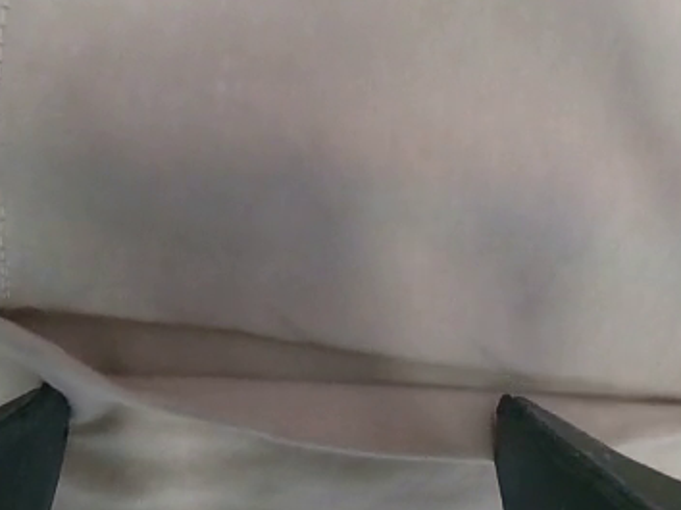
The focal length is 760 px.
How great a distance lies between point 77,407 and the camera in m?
0.142

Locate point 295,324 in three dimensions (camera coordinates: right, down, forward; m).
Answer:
(-0.009, 0.013, 0.142)

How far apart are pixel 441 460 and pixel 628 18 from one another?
0.090 m

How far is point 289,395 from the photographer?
0.147 meters

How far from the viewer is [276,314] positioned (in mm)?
141

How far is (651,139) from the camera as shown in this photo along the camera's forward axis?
0.140 metres

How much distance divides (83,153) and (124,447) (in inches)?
2.35

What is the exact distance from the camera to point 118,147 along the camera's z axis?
0.417 feet

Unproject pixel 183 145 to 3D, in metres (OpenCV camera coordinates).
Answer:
(-0.027, -0.018, 0.128)

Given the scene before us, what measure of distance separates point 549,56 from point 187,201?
2.61 inches

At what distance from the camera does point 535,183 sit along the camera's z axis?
140 millimetres

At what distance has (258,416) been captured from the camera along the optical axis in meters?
0.146

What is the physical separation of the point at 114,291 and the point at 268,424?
39 millimetres

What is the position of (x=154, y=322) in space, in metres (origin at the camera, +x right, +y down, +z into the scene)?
(-0.035, 0.013, 0.140)

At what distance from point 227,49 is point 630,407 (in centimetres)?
11.0

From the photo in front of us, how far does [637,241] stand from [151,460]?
4.14 inches

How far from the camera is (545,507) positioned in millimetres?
116

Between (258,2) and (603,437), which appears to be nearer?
(258,2)

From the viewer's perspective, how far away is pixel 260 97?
12.7 centimetres

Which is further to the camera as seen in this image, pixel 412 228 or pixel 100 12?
pixel 412 228

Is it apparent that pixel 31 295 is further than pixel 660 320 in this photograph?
No
